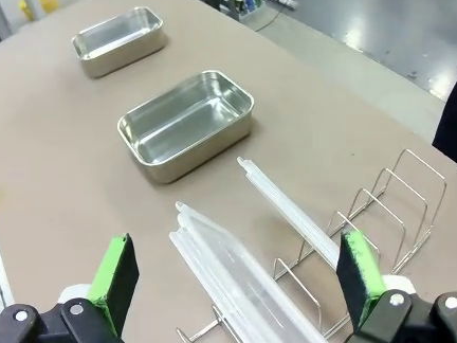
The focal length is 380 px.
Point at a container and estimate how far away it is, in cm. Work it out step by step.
Pixel: (185, 125)
Opposite edges: (135, 156), (242, 89)
Apparent size = sqrt((242 - 135)^2 + (156 - 89)^2) = 126 px
Physical size: about 18.9 cm
Depth = focal length * physical size / apparent size = 380 * 18.9 / 126 = 57.0 cm
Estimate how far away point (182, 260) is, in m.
0.45
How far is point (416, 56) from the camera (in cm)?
198.8
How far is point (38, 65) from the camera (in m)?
0.84
